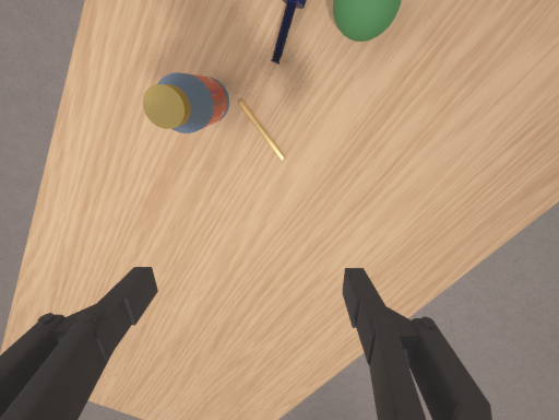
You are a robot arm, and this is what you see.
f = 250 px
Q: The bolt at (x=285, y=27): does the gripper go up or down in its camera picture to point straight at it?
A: up
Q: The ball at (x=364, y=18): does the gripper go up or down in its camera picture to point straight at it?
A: up
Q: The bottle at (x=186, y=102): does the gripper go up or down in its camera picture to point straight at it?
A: up
